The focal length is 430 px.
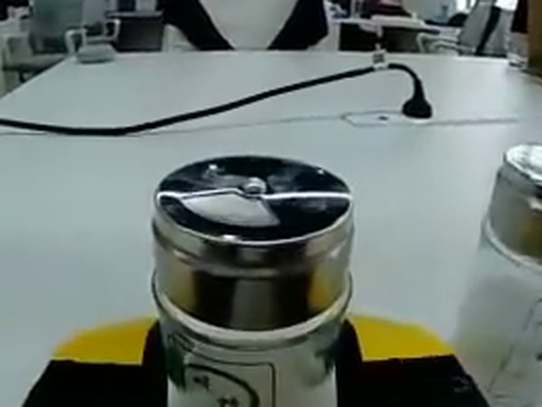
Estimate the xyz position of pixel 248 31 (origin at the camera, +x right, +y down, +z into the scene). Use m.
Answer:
(-0.060, -0.466, 1.105)

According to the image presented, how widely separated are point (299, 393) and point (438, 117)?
443mm

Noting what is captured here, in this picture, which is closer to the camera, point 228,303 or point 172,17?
point 228,303

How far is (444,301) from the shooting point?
0.188 metres

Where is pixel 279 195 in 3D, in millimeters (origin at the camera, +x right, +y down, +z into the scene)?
(2, -2, 89)

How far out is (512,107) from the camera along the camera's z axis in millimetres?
538

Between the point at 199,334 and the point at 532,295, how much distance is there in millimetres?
89

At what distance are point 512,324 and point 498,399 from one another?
0.034m

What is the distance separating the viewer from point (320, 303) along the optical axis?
85 millimetres

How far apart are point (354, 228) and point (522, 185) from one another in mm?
151

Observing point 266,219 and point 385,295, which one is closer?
point 266,219

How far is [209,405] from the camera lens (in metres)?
0.094

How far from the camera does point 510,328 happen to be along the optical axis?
11.1 centimetres

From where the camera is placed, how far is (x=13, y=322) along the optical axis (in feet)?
0.526

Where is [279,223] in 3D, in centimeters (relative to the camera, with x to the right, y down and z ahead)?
(0.2, 0.4, 8.0)

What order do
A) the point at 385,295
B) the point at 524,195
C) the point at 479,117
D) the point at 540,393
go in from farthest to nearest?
the point at 479,117
the point at 385,295
the point at 540,393
the point at 524,195

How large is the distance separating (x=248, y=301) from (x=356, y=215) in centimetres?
19.5

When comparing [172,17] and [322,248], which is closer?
[322,248]

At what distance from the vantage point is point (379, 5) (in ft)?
9.533

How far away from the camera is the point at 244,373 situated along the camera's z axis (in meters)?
0.087

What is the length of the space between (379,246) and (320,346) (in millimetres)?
150

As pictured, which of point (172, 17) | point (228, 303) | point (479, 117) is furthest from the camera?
point (172, 17)

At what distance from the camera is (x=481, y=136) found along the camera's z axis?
0.413 m
